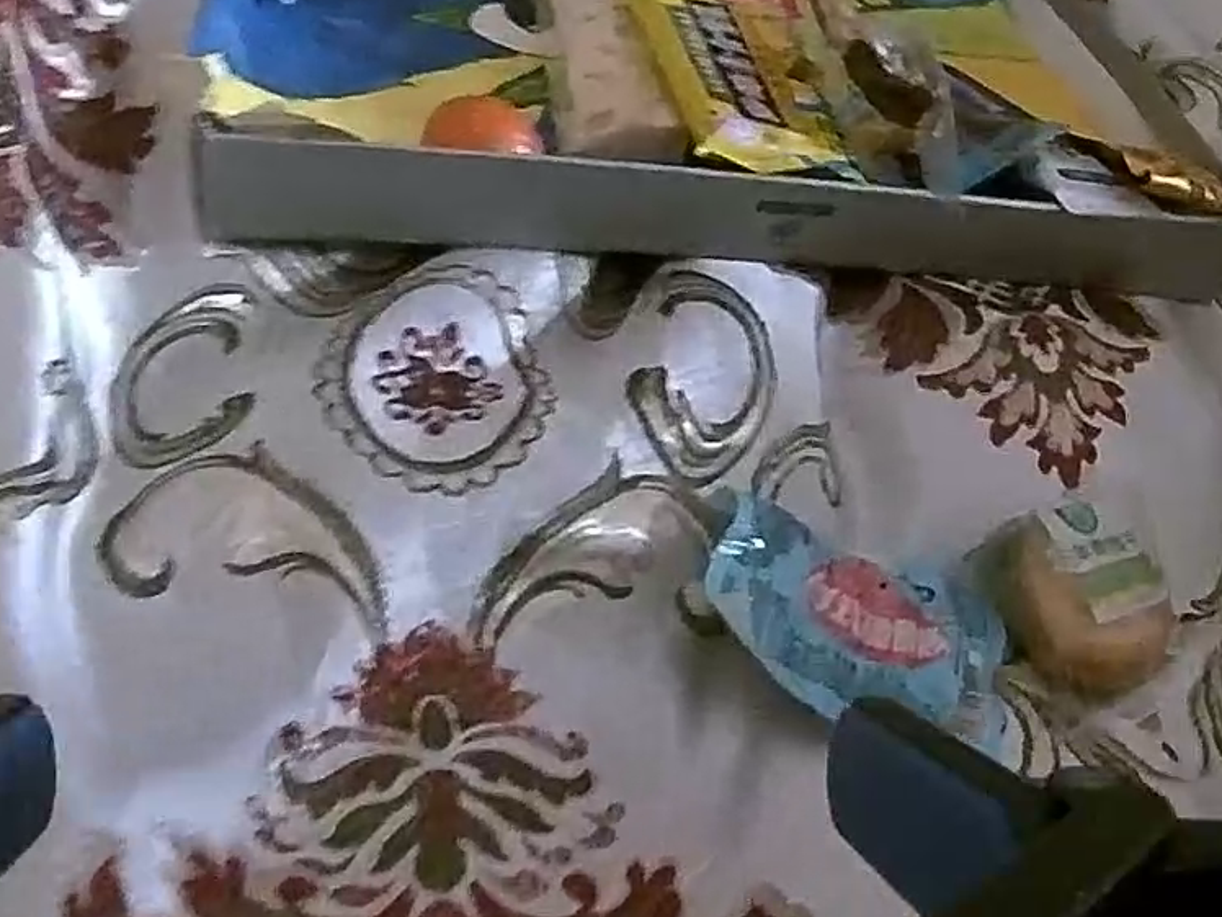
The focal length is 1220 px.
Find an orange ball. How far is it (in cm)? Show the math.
Position in the image: (484, 126)
Edges: (427, 120), (537, 128)
Size in pixels = √((537 - 427)² + (128 - 120)²) = 110 px
True size ≈ 3.2 cm
Depth = focal length × true size / size in pixels = 1220 × 3.2 / 110 = 35.5 cm
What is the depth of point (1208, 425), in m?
0.340
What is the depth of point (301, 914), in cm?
22.7
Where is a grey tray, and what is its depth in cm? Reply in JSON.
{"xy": [598, 221], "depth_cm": 34.3}
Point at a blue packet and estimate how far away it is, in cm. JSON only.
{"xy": [851, 613], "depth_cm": 28.5}
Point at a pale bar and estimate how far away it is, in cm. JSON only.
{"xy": [606, 49], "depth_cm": 37.9}
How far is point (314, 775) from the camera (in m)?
0.253
